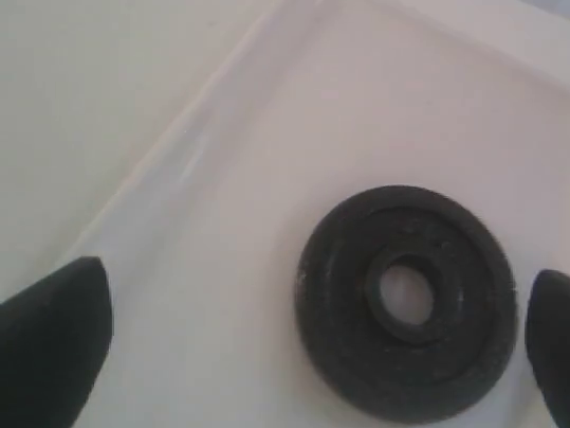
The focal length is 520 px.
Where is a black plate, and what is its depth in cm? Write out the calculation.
Position in the image: (465, 306)
Edge pixels: (394, 421), (418, 188)
Apparent size = sqrt((418 - 394)^2 + (421 - 188)^2) = 234 px
True size: about 9.4 cm
Depth = focal length * true size / apparent size = 520 * 9.4 / 234 = 20.9 cm
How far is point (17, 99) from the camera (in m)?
0.242
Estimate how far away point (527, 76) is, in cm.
29.9
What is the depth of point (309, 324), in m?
0.201
